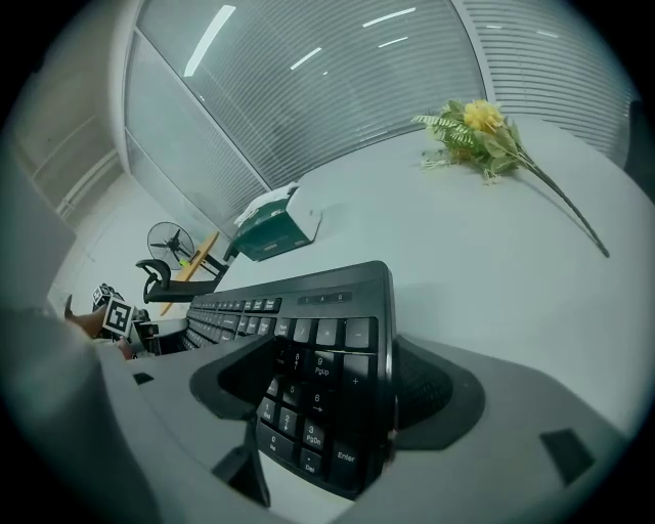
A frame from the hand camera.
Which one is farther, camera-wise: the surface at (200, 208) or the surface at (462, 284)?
surface at (200, 208)
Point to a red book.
red book not found
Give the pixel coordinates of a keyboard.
(306, 329)
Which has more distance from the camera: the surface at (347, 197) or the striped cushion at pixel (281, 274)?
no striped cushion visible
